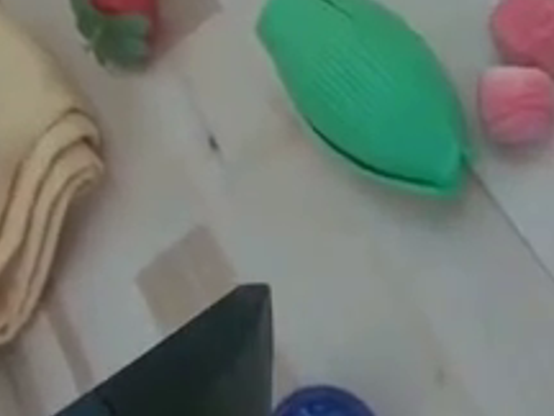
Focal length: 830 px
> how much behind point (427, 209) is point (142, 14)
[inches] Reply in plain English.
The depth gap between point (427, 209) and the farther point (142, 14) is 2.0 inches.
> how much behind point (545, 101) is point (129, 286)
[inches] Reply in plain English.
The depth gap between point (545, 101) and the farther point (129, 286) is 3.1 inches.
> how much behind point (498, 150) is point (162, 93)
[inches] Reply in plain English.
The depth gap between point (498, 150) and the farther point (162, 93) is 2.7 inches.
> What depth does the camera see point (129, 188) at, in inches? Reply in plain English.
The picture puts point (129, 188) at a depth of 13.8 inches.
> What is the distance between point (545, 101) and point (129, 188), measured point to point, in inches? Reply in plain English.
From point (545, 101) to point (129, 188) it is 6.8 inches.
